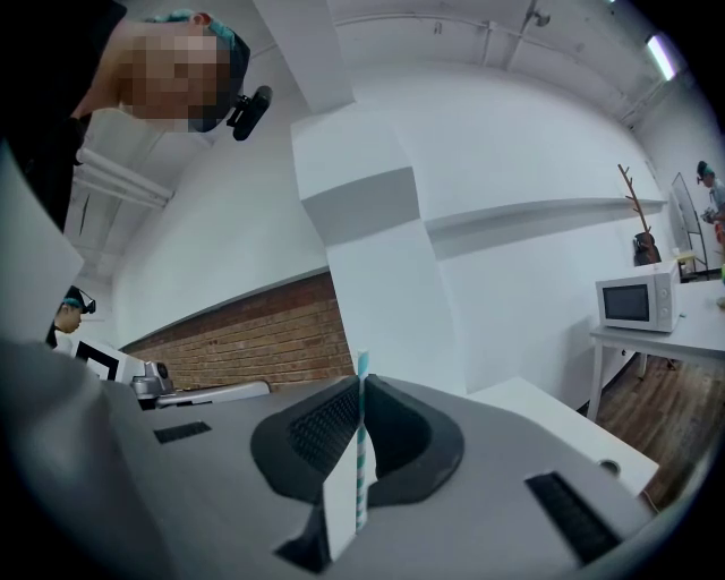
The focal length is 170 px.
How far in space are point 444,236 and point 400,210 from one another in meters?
0.316

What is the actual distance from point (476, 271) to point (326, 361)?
867mm

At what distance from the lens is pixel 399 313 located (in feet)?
1.989

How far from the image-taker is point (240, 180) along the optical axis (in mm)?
879

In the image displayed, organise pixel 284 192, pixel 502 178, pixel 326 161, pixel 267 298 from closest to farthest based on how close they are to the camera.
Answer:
pixel 326 161, pixel 502 178, pixel 284 192, pixel 267 298

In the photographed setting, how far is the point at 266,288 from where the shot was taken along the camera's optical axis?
0.812m

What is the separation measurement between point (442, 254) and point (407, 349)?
473 mm

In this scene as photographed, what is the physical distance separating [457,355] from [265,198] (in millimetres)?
1195

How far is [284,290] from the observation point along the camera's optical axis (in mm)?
891

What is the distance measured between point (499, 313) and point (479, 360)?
24.8 cm

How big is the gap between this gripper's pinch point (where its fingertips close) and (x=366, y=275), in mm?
540

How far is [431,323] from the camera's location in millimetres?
584

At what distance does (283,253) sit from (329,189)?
1.300 feet

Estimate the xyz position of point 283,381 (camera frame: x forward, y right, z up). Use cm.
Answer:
(86.3, -45.7, -52.7)

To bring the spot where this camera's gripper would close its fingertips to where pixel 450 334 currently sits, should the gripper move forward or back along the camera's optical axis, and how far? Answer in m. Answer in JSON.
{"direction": "forward", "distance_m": 0.462}

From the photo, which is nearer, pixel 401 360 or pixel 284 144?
pixel 401 360

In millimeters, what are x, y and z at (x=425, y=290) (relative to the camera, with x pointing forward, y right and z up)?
(595, 223, -4)

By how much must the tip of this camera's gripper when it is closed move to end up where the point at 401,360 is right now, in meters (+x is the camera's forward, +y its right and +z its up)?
(0.487, 0.147, -0.209)

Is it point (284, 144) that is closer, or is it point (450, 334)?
point (450, 334)

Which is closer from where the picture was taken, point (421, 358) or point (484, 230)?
point (421, 358)

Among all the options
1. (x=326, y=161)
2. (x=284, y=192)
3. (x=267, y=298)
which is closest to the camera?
(x=326, y=161)

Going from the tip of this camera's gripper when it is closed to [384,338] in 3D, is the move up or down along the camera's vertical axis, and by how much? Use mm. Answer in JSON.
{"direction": "down", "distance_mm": 126}

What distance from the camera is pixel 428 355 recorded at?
1.894ft

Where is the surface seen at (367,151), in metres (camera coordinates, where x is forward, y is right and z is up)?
(0.510, 0.015, 0.491)

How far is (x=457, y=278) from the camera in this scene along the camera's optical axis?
742mm

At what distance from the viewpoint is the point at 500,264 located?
711 mm

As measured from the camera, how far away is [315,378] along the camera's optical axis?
0.834 m
